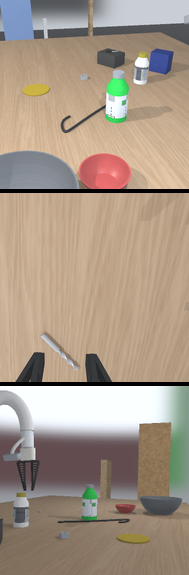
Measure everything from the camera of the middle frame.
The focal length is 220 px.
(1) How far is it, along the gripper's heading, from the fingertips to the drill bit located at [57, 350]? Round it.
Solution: Around 10 cm.
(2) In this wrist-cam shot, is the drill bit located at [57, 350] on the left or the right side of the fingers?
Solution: Left.
